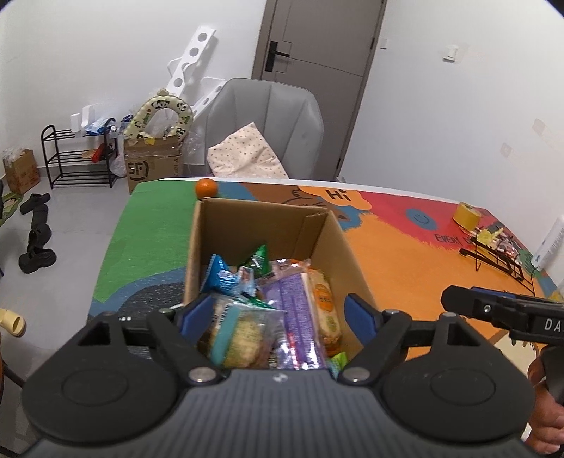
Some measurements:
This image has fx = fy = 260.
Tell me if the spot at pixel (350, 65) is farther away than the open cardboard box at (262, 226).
yes
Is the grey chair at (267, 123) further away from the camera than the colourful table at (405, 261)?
yes
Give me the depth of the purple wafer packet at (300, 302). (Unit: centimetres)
23.5 centimetres
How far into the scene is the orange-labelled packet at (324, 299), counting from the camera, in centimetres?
26.6 centimetres
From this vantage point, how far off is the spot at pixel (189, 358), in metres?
0.066 metres
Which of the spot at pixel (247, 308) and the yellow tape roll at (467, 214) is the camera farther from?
the yellow tape roll at (467, 214)
